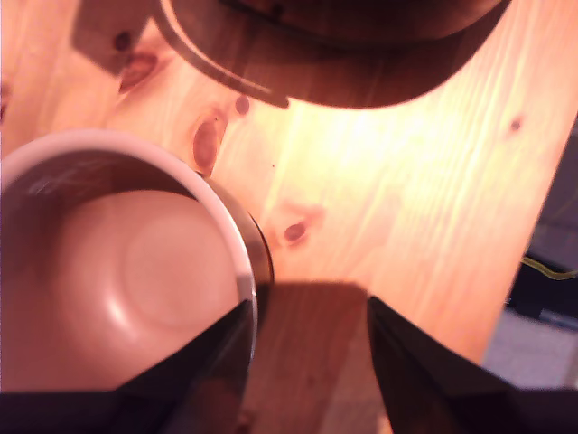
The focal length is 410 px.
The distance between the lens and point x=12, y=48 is 28.5 cm.
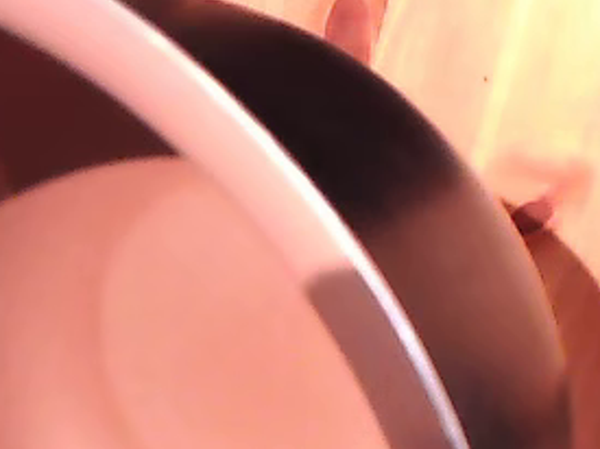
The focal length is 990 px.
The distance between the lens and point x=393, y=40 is 36.6 cm.
